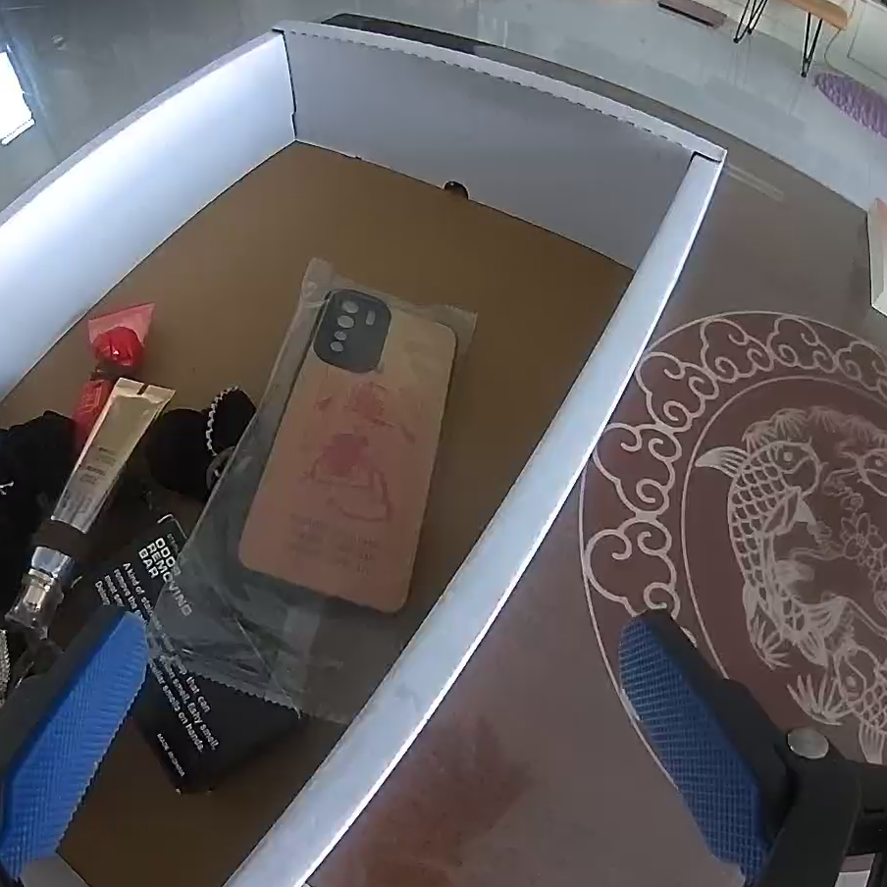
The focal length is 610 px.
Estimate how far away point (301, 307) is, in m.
0.303
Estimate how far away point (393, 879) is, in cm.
20.9
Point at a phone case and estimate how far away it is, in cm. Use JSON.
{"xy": [338, 507], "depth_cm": 25.3}
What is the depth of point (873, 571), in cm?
25.7
